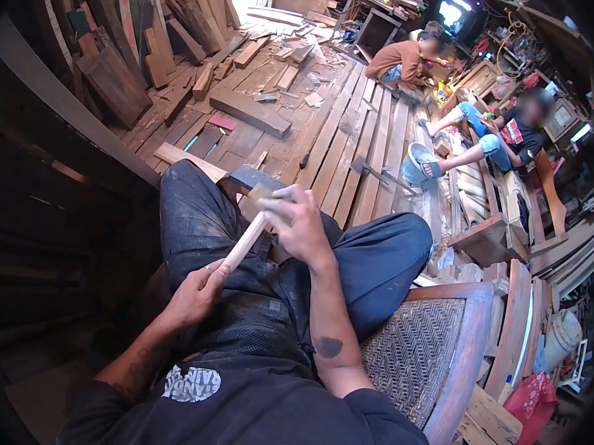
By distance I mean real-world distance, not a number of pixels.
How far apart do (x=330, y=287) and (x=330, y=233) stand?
15.0 centimetres

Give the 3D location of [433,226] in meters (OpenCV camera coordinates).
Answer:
(0.907, 0.029, 1.323)

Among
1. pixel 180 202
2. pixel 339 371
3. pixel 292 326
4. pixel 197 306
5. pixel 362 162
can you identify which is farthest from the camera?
pixel 362 162

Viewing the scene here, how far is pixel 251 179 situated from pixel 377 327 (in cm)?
42.8

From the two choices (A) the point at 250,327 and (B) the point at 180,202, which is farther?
(B) the point at 180,202

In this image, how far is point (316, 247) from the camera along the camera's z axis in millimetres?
360

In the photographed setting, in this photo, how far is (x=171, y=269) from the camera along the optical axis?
1.501ft

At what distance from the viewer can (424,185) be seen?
5.177ft

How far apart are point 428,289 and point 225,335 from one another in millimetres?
386

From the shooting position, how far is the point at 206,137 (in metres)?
1.25

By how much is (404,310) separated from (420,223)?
0.18 meters

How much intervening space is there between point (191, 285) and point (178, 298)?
0.03m

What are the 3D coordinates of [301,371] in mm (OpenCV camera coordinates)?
(11, 243, 316)

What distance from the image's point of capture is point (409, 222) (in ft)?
1.42

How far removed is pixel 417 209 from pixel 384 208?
416 mm

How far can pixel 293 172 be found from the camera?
3.761 feet

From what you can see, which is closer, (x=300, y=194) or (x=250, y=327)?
(x=250, y=327)

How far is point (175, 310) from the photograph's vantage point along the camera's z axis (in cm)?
28.4

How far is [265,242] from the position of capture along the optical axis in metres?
0.61

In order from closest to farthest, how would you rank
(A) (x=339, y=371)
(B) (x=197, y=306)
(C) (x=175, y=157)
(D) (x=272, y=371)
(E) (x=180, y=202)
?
(D) (x=272, y=371), (B) (x=197, y=306), (A) (x=339, y=371), (E) (x=180, y=202), (C) (x=175, y=157)

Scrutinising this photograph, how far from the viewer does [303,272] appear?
1.482 feet

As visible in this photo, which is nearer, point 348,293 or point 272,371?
point 272,371

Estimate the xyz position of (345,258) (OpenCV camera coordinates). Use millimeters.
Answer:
(97, 71, 442)
